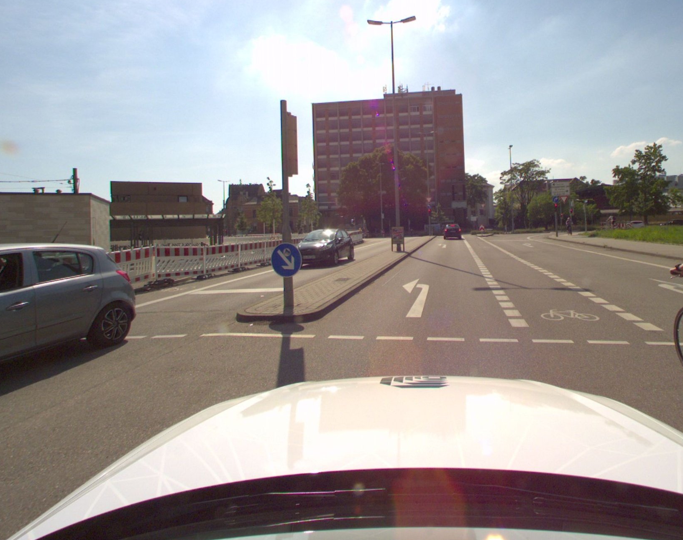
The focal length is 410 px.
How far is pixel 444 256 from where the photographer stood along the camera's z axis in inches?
725

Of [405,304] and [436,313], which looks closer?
[436,313]

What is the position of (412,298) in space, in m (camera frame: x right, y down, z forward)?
(1.52, 0.57, 8.29)

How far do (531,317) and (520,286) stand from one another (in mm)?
3092

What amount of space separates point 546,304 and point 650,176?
267 feet

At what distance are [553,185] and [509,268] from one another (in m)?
27.9

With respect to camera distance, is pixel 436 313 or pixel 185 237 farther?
pixel 185 237

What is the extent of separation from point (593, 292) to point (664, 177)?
77907mm

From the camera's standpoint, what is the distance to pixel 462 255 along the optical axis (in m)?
19.0

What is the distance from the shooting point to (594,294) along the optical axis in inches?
306

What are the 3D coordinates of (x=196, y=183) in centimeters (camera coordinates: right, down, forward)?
(-1682, -1038, 5137)

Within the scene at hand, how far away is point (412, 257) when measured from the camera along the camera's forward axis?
18.4 metres

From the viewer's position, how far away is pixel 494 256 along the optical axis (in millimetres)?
18058

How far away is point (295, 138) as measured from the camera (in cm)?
741

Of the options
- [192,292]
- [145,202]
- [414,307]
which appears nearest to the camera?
[414,307]

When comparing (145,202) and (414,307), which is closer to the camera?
(414,307)

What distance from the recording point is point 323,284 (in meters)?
9.94

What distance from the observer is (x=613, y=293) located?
7870 millimetres

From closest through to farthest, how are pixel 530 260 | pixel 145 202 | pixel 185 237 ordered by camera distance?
pixel 530 260
pixel 185 237
pixel 145 202

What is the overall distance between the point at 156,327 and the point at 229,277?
732 cm

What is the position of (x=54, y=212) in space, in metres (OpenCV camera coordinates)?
(-8.98, -1.92, 14.64)

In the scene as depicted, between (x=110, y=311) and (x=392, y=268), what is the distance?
931 cm

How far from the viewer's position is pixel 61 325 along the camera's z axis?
5572mm
